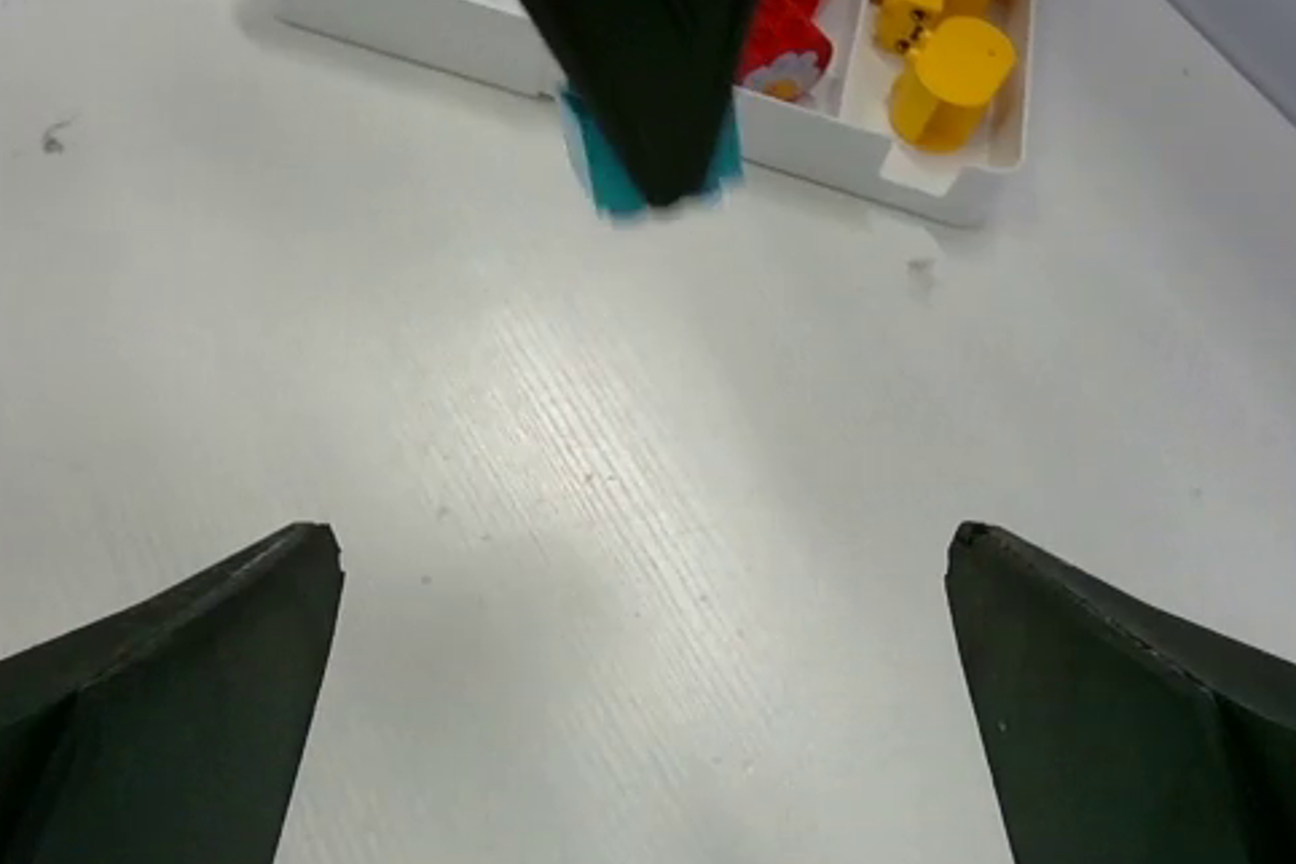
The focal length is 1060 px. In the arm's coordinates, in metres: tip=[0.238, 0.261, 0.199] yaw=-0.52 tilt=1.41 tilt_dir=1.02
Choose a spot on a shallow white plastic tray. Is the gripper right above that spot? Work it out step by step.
Shallow white plastic tray: at (446, 12)
Spot straight below the gripper: (524, 811)
Gap right in the picture ≈ -0.053 m
Gap up in the picture ≈ 0.302 m
Picture right, in the arm's axes = (cos(yaw), sin(yaw)) = (cos(-0.52), sin(-0.52)) = (0.868, -0.497)
Picture up, in the arm's axes = (-sin(yaw), cos(yaw)) = (0.497, 0.868)
Move = gap right × picture right + gap up × picture up = -0.053 × (0.868, -0.497) + 0.302 × (0.497, 0.868) = (0.104, 0.288) m
Goal = tip + move = (0.238, 0.261) + (0.104, 0.288) = (0.342, 0.549) m
Length of the move = √(0.104² + 0.288²) = 0.306 m
Lined up (within 0.02 m)? 0.306 ≥ 0.02, so no
